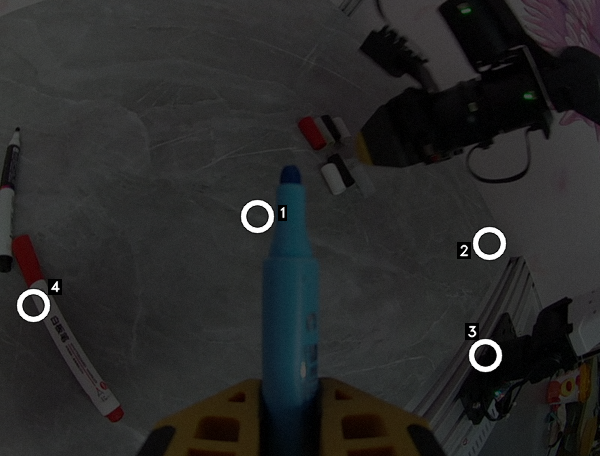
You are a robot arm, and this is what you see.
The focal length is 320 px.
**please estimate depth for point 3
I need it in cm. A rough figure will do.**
35 centimeters.

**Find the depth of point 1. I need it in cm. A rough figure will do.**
28 centimeters.

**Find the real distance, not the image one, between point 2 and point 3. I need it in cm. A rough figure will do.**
21 centimeters.

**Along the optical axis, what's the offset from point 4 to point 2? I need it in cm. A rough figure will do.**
33 centimeters.

